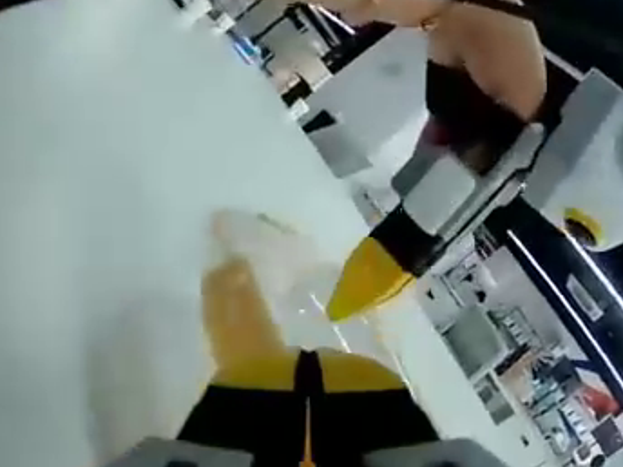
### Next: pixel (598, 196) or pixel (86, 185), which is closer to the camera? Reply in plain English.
Pixel (598, 196).

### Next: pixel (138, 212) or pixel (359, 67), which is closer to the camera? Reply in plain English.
Pixel (138, 212).

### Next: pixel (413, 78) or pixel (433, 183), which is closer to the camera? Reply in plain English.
Pixel (433, 183).

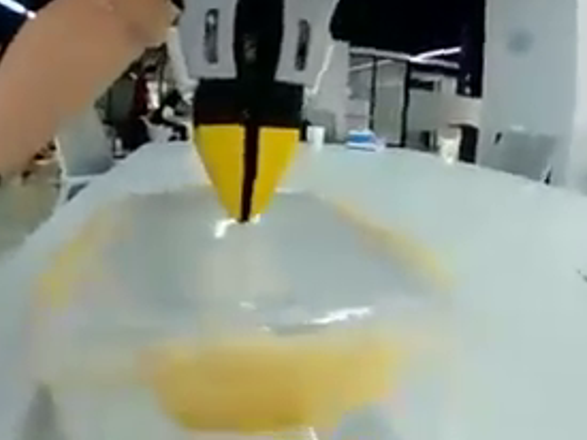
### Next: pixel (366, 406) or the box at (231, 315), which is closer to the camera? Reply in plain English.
Pixel (366, 406).

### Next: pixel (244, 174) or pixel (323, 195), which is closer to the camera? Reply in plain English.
Pixel (244, 174).

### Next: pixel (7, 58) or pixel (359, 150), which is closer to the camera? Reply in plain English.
Pixel (7, 58).

